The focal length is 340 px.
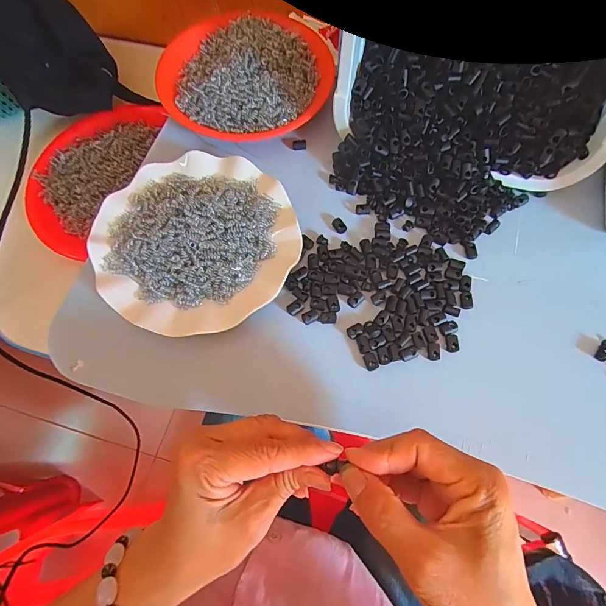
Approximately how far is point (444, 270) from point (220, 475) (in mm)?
257

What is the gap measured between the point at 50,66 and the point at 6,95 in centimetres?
7.4

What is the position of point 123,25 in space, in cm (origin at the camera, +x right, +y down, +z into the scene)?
(-26.1, -40.6, 50.6)

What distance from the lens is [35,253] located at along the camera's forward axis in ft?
1.341

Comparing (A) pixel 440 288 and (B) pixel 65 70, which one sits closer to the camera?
(A) pixel 440 288

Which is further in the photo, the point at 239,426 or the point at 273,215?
the point at 273,215

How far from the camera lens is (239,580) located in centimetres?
29.8

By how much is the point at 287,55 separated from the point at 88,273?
309mm

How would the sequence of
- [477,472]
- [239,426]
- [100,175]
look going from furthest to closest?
[100,175] > [239,426] > [477,472]

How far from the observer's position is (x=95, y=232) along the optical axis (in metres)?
0.324

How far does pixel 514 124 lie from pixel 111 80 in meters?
0.481

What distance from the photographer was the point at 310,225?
1.131 feet

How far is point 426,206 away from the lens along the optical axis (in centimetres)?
33.2

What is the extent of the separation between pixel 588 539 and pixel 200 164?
111.3 centimetres

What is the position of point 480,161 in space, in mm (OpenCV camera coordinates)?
(175, -139, 324)

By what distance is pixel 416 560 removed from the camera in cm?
16.5

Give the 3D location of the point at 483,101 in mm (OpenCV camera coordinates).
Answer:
(169, -188, 307)

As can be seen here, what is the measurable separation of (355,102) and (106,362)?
330 mm

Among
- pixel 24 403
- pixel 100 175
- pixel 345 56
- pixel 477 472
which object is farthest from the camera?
pixel 24 403

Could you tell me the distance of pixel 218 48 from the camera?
1.298ft

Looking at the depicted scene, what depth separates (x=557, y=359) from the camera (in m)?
0.491

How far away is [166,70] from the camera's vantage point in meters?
0.385

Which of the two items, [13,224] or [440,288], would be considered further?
[13,224]
